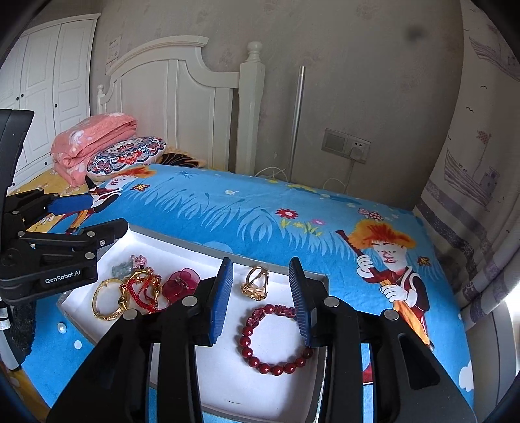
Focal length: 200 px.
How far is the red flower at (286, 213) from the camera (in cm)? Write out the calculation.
Actual size ≈ 4.0 cm
Edge pixels: (276, 211), (298, 216)
Size in pixels = sqrt((298 - 276)^2 + (216 - 211)^2) = 23 px
Depth = focal length * actual size / size in pixels = 200 * 4.0 / 23 = 34.8 cm
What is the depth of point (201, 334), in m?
0.064
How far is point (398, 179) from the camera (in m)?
0.617
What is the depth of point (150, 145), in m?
0.683
